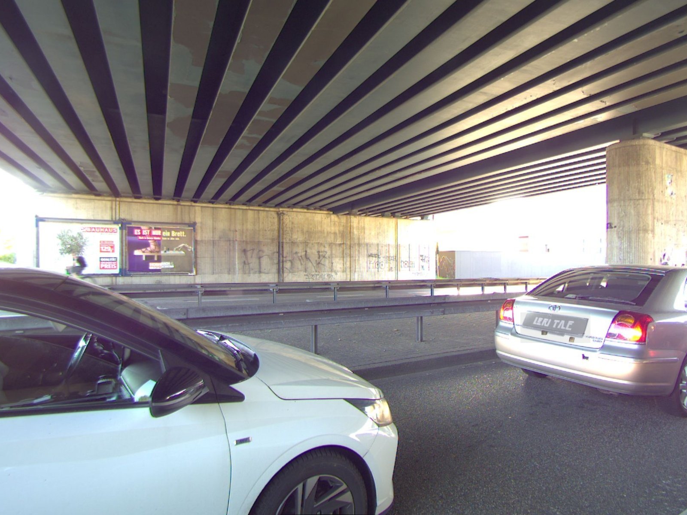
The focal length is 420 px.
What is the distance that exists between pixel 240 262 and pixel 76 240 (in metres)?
8.82

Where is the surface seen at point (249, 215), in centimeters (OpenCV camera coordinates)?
(-593, -253, 2637)

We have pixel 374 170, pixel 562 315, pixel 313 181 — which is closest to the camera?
pixel 562 315

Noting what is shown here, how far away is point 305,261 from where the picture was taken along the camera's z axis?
28569mm

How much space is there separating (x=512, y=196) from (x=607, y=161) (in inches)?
542

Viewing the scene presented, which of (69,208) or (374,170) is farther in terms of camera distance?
(69,208)

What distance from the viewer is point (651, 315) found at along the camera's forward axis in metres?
4.13

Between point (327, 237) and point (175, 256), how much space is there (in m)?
10.2

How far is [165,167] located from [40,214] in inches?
316

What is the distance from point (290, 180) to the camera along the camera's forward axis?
795 inches

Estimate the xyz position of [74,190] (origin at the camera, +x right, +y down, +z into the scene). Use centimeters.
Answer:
(-1423, -341, 2184)

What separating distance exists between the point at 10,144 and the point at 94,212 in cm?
869

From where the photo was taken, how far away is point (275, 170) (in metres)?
18.0

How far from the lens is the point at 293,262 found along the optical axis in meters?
28.0

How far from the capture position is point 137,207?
2293 cm

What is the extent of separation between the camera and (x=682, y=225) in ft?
45.0

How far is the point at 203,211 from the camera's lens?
81.6ft

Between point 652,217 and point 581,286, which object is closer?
point 581,286

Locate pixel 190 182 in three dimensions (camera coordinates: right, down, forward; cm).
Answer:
(-762, -357, 2077)

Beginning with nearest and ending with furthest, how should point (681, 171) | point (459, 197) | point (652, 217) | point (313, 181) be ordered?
point (652, 217) → point (681, 171) → point (313, 181) → point (459, 197)

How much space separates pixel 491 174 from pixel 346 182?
22.2 feet

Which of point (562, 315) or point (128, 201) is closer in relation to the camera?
point (562, 315)

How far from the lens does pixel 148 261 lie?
76.1ft
